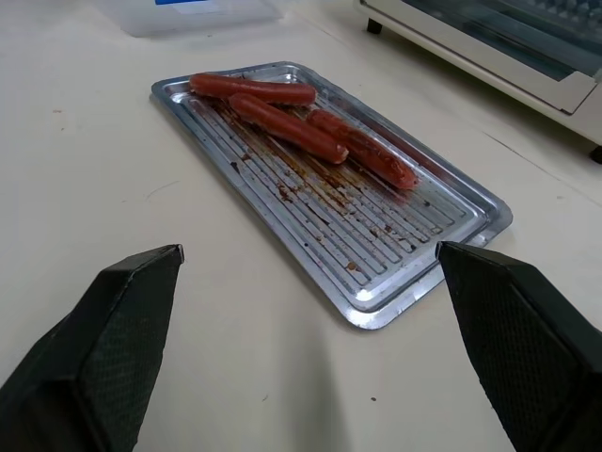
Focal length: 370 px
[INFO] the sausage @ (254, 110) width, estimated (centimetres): 1.7
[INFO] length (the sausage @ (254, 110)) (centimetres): 9.4
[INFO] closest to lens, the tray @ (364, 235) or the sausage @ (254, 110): tray
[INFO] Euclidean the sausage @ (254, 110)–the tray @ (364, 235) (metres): 0.117
